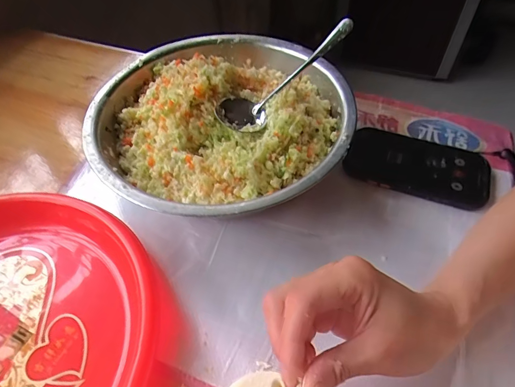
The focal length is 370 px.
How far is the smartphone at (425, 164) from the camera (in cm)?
41.4
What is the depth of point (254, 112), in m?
0.360
